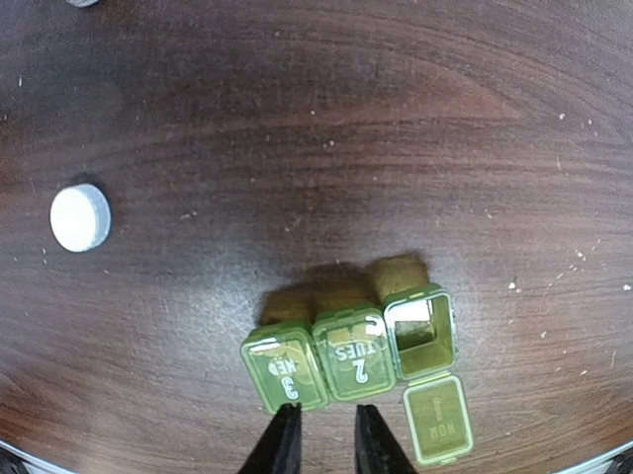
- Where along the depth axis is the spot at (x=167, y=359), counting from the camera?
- approximately 15.2 cm
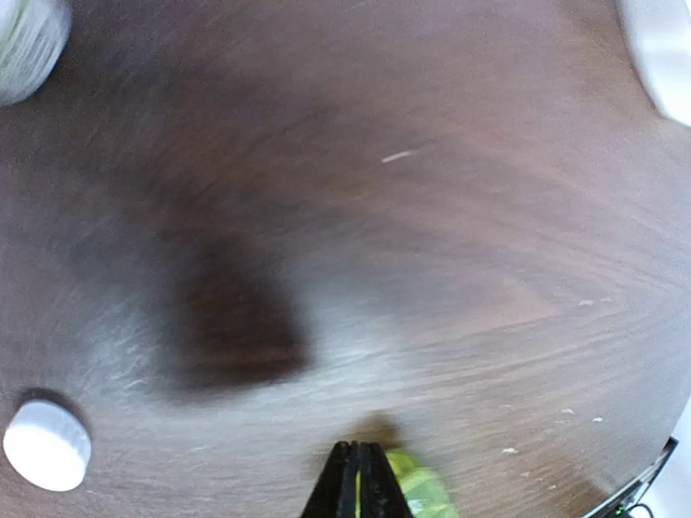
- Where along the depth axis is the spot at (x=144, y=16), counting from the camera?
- approximately 6.7 cm
